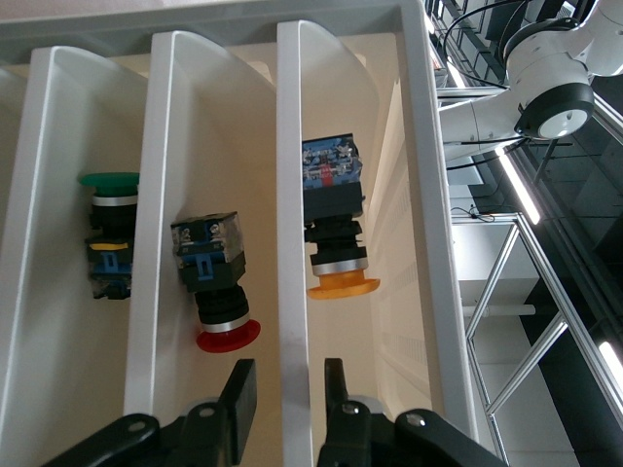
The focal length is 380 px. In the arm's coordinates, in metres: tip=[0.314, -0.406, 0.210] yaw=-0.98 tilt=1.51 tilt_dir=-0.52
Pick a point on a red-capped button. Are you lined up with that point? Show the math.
Red-capped button: pixel (219, 282)
Going straight down, the gripper lands at: (161, 382)
Offset right in the picture ≈ 0.019 m
Offset up in the picture ≈ 0.050 m
Picture right, in the arm's axes = (cos(yaw), sin(yaw)) = (cos(-0.98), sin(-0.98)) = (0.557, -0.830)
Picture up, in the arm's axes = (-sin(yaw), cos(yaw)) = (0.830, 0.557)
Move = offset right × picture right + offset up × picture up = 0.019 × (0.557, -0.830) + 0.050 × (0.830, 0.557) = (0.052, 0.012) m
Target = tip + move = (0.314, -0.406) + (0.052, 0.012) = (0.366, -0.394) m
Length of the move = √(0.052² + 0.012²) = 0.053 m
Lined up (within 0.02 m)? 0.053 ≥ 0.02, so no
